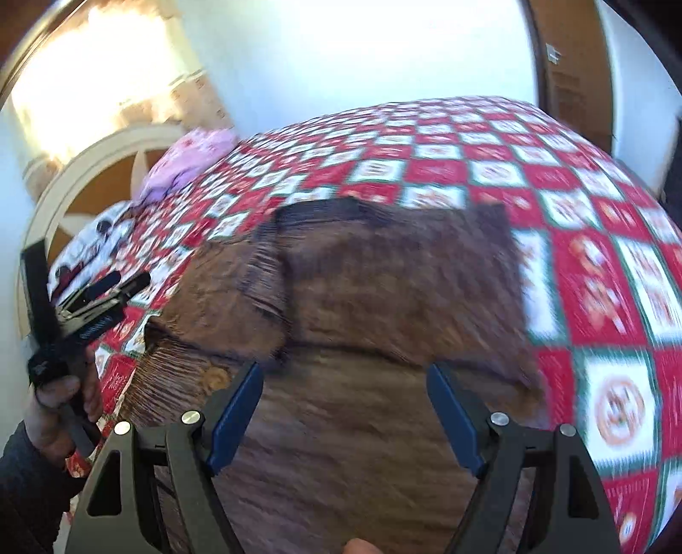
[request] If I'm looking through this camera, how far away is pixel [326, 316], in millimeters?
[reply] 210 millimeters
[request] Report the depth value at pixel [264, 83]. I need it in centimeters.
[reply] 165.2 centimeters
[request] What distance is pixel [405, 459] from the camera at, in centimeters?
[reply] 12.8 centimeters
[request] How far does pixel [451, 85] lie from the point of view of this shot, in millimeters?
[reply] 1384 millimeters
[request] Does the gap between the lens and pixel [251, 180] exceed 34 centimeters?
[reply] yes
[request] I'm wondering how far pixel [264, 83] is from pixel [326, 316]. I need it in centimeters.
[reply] 243.4 centimeters
